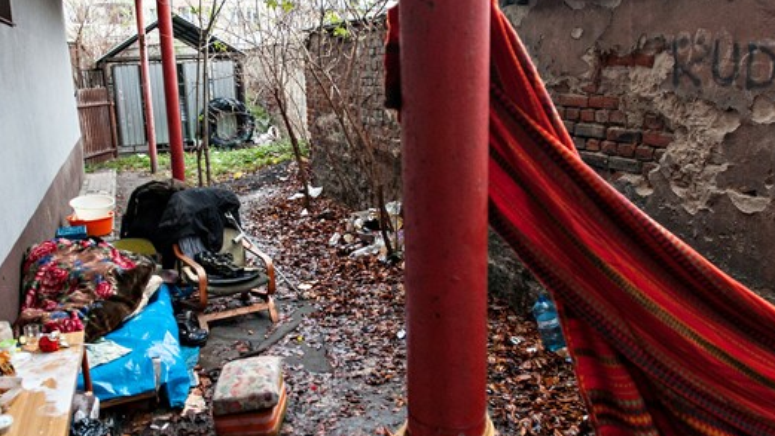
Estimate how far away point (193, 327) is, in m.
5.824
